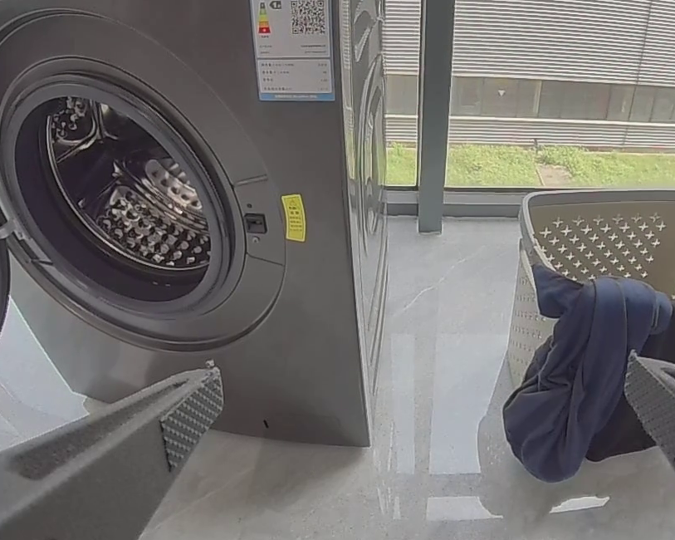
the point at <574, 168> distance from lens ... 114.4 cm.
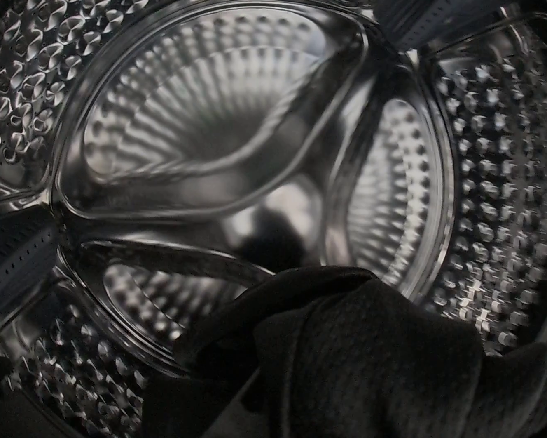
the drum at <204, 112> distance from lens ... 18.7 cm.
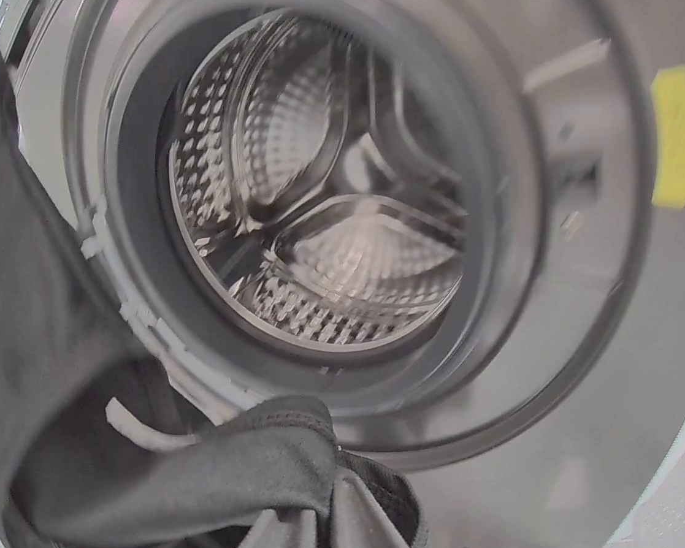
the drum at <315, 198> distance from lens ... 49.9 cm.
